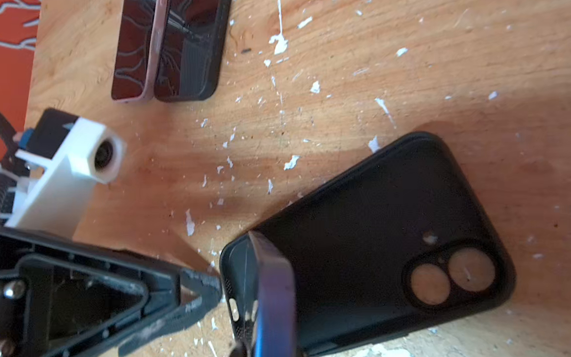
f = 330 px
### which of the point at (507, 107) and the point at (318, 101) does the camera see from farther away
point at (318, 101)

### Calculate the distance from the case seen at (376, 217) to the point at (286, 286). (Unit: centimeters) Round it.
11

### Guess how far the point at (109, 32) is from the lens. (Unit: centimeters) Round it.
38

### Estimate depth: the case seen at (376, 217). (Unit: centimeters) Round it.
17

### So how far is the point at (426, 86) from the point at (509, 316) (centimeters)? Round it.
10

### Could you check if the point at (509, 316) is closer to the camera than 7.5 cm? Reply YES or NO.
NO

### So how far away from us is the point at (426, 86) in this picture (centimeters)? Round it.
16

